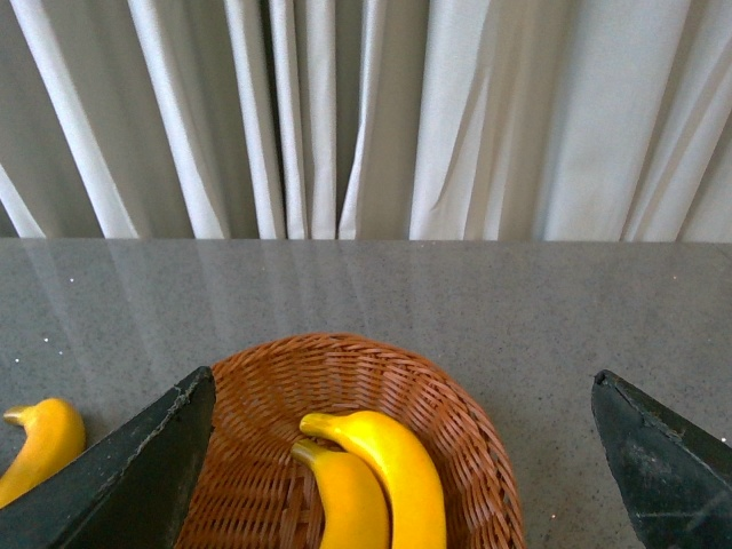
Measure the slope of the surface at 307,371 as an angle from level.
66°
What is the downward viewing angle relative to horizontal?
33°
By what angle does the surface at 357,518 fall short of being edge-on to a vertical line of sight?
75°
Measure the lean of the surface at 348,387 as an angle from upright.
23°
